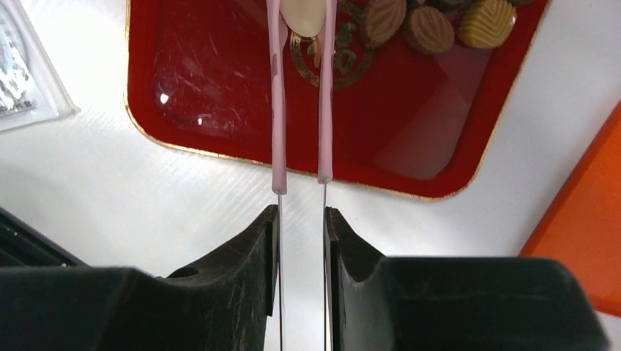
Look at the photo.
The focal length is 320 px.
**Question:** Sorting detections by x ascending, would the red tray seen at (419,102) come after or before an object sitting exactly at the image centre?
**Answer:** After.

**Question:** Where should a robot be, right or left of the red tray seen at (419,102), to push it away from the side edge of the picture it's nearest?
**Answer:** Right.

